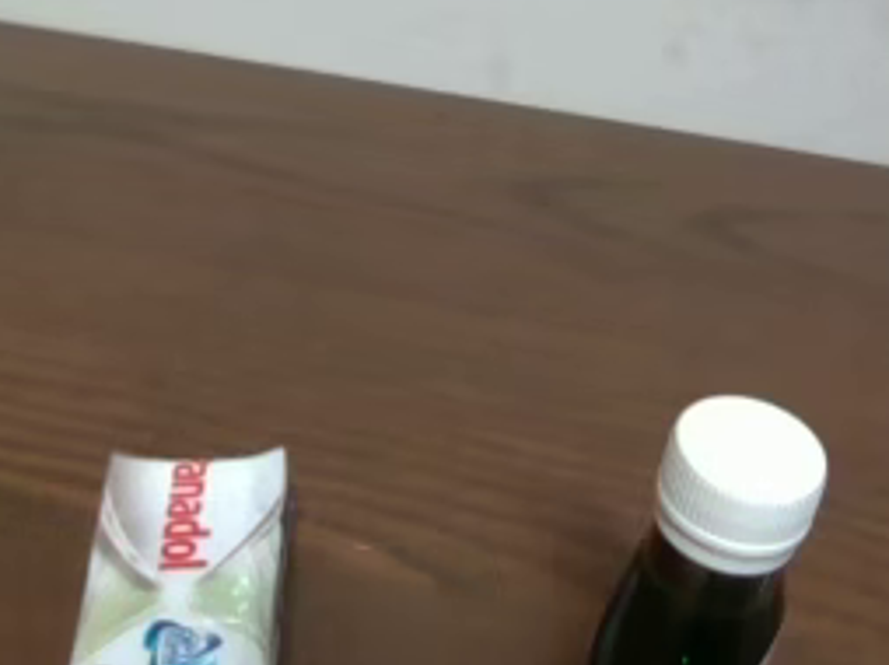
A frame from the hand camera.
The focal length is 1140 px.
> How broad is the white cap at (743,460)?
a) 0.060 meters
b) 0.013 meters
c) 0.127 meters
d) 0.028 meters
d) 0.028 meters
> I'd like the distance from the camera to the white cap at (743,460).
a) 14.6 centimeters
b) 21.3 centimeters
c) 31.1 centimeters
b) 21.3 centimeters
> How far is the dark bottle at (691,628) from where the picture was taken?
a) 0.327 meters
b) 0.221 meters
b) 0.221 meters
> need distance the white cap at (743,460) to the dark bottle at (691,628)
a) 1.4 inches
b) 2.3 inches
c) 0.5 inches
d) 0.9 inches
a) 1.4 inches
